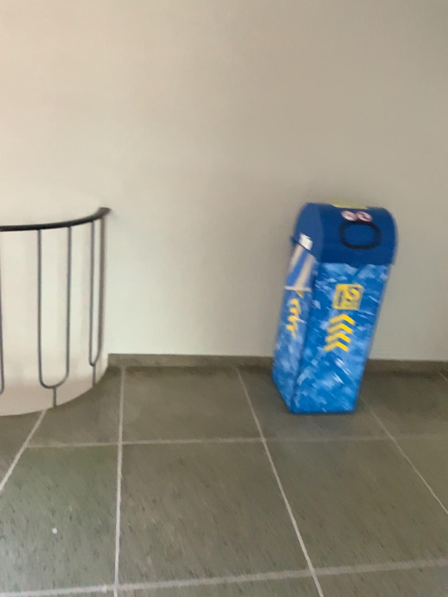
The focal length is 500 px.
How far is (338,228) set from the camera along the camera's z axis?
2344 mm

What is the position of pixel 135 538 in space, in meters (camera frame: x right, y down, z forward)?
(-0.32, 0.89, 1.80)

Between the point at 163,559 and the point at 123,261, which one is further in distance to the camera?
the point at 123,261

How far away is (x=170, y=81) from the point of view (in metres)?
2.40

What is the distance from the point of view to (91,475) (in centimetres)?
207

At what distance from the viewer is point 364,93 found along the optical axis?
2564 millimetres

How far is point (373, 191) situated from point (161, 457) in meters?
1.79

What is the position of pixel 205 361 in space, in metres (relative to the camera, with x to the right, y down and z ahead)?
(-0.11, 0.41, 2.98)

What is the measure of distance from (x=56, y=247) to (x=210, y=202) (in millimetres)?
839

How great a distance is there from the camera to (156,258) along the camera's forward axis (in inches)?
107

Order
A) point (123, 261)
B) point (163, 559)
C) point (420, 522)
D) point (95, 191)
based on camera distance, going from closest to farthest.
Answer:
1. point (163, 559)
2. point (420, 522)
3. point (95, 191)
4. point (123, 261)

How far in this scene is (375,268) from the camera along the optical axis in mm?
2359

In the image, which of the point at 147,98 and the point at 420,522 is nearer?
the point at 420,522

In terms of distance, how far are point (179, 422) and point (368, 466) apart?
0.91 m

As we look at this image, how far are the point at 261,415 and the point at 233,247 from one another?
3.00 ft

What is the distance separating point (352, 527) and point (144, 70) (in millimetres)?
2191

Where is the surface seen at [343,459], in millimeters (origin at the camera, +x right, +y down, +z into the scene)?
(558, 781, 2330)

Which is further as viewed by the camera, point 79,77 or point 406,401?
point 406,401

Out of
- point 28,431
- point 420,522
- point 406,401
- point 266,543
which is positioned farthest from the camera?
point 406,401

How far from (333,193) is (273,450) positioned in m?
1.40

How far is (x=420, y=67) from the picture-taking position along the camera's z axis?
2570 mm

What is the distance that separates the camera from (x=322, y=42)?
8.10ft

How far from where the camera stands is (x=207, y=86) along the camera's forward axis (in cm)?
244
